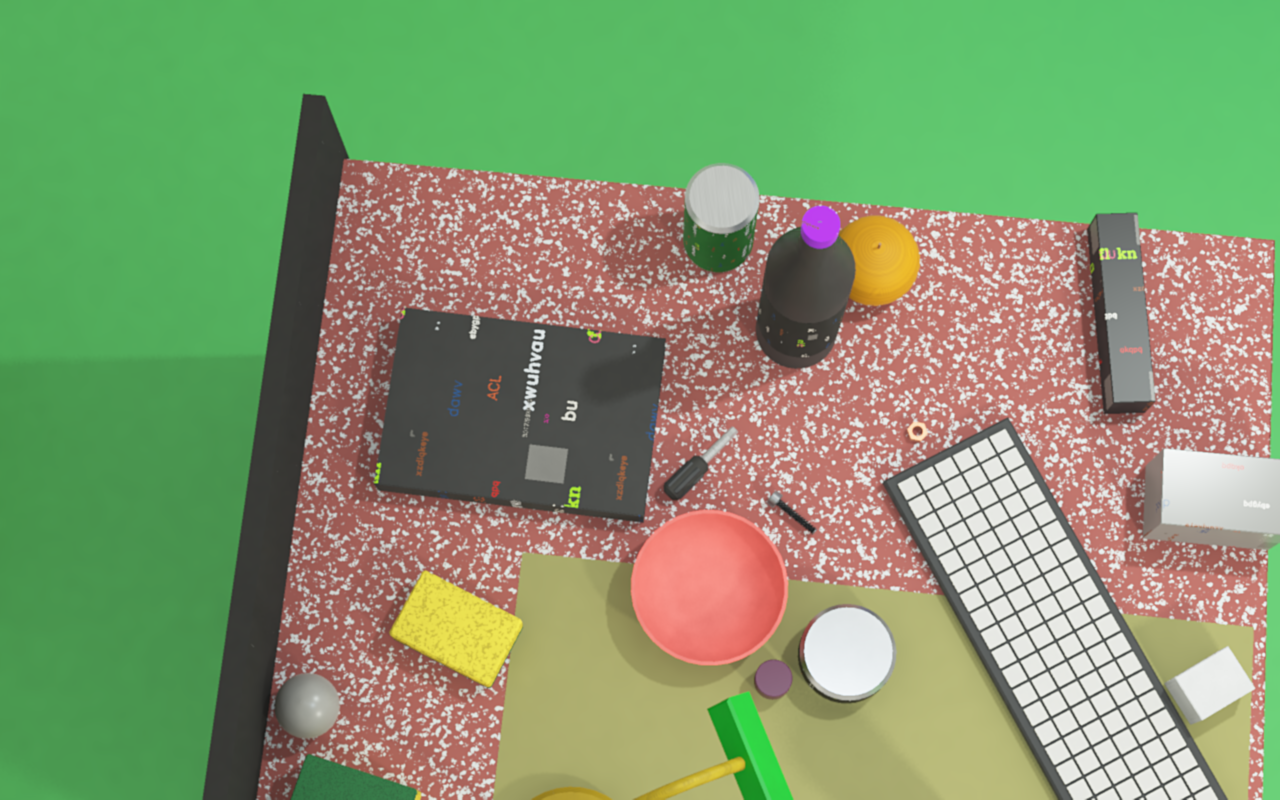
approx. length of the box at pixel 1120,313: 0.19 metres
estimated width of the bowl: 0.14 metres
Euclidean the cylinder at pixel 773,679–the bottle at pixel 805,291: 0.35 metres
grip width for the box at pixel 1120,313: 0.05 metres
